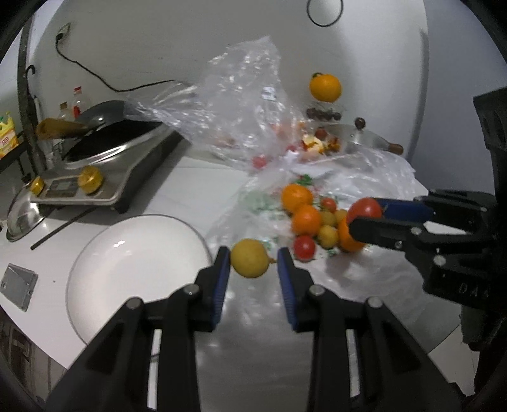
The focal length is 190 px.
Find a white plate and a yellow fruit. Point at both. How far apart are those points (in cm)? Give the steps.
White plate: pixel (146, 256), depth: about 19.9 cm
Yellow fruit: pixel (250, 260), depth: about 11.1 cm
Gap across the image: about 12.6 cm
Depth gap = 19.9 - 11.1 = 8.8 cm
Straight-line distance = sqrt(gap across the image^2 + depth gap^2) = sqrt(12.6^2 + 8.8^2) = 15.4 cm
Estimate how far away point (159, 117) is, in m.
0.353
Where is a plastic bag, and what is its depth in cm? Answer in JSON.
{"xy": [240, 115], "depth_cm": 33.0}
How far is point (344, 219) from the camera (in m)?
0.209
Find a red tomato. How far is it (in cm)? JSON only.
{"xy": [368, 208], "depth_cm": 11.8}
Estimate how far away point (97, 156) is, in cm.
25.7
